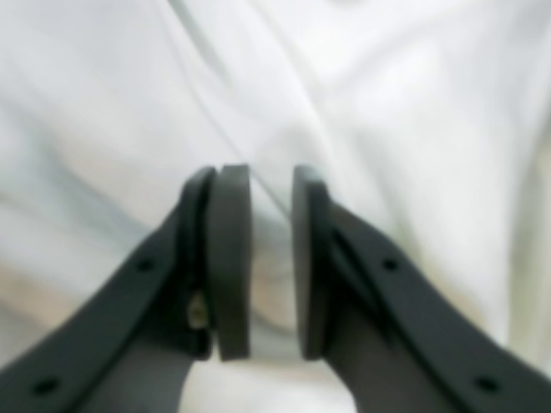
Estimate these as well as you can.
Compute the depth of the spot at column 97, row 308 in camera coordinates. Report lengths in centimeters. 7.3 centimeters
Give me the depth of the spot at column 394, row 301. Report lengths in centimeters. 7.4 centimeters
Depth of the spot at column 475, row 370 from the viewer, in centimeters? 6.0 centimeters
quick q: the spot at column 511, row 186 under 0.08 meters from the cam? no
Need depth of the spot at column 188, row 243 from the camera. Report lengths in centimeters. 9.3 centimeters
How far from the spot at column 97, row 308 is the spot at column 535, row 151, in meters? 0.149 meters
